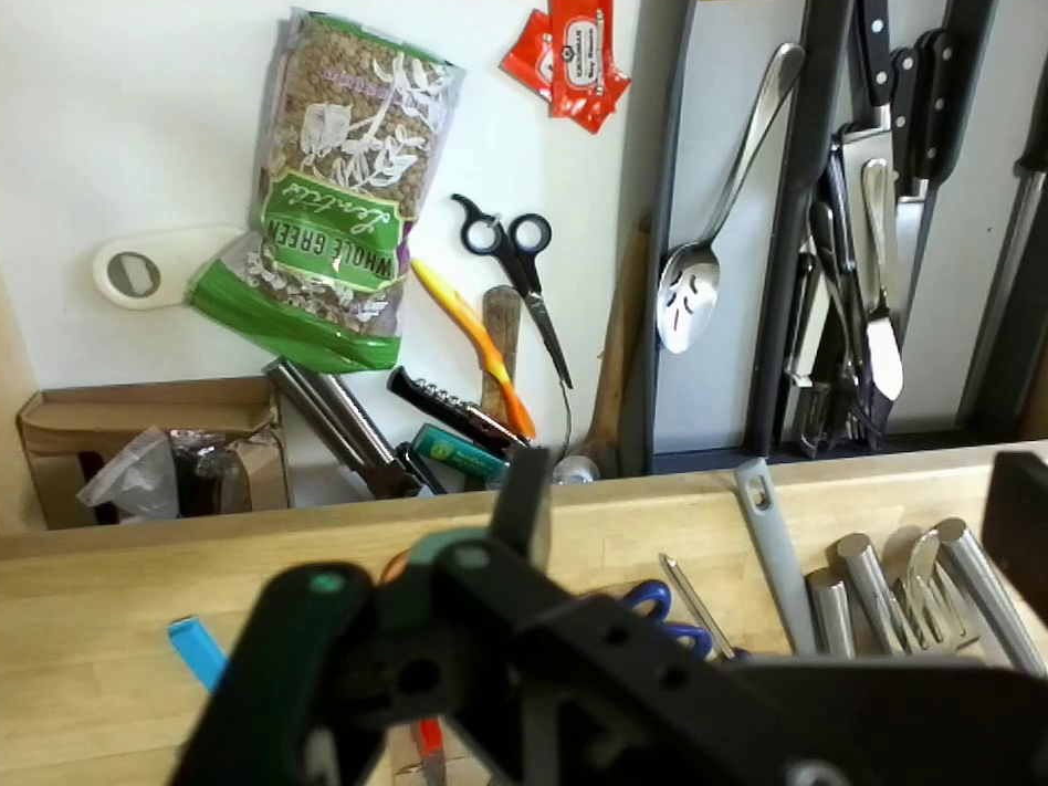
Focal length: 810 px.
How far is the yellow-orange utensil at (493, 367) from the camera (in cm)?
61.6
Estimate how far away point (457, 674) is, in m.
0.115
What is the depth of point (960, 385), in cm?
70.0
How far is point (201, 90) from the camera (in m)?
0.487
